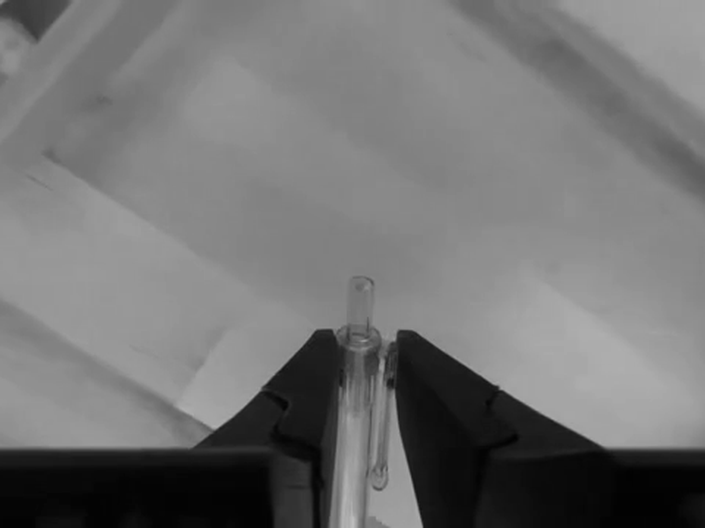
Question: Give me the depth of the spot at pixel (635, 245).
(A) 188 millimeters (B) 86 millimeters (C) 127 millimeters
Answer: C

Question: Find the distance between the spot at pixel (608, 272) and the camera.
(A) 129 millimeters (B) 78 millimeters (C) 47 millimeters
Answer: A

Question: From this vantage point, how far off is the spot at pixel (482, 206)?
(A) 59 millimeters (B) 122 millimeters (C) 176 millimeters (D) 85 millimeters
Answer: B

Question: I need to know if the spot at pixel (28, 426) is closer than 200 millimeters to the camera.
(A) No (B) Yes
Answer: B

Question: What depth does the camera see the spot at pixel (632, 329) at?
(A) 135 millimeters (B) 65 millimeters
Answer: A

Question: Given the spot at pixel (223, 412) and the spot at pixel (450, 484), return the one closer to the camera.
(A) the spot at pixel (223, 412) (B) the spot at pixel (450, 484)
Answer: B

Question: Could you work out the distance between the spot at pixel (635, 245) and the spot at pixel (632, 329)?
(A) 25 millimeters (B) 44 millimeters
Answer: A

